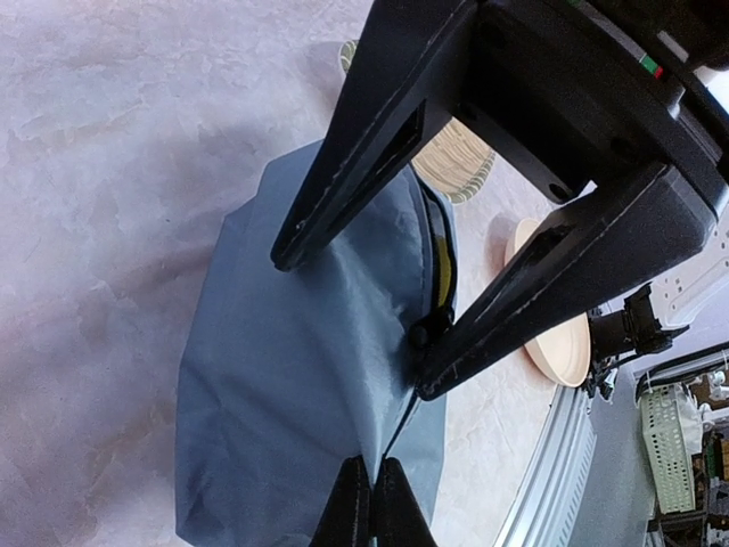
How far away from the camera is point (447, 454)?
0.259 meters

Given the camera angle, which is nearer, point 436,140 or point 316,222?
point 316,222

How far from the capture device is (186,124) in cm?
20.5

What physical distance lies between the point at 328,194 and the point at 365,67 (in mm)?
28

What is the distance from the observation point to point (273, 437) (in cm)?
10.6

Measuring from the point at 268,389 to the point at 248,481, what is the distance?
36 millimetres

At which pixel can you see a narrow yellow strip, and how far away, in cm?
[442,268], 10.9 cm

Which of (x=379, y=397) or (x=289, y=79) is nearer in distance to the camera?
(x=379, y=397)

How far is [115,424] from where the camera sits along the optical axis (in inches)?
5.30

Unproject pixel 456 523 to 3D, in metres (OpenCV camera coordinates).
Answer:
(0.064, 0.175, 0.241)

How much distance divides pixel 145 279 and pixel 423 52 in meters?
0.153

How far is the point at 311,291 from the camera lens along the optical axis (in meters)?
0.107

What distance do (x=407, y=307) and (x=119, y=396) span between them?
0.409 ft

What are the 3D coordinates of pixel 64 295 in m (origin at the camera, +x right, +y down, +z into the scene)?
(-0.126, 0.009, 0.136)

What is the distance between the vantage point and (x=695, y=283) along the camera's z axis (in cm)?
35.0

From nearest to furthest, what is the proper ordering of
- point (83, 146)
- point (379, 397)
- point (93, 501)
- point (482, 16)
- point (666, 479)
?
point (482, 16)
point (379, 397)
point (93, 501)
point (83, 146)
point (666, 479)

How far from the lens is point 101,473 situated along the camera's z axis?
0.402ft

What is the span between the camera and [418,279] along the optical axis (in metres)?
0.107

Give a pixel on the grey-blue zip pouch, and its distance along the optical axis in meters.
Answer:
[296, 389], 0.102 meters
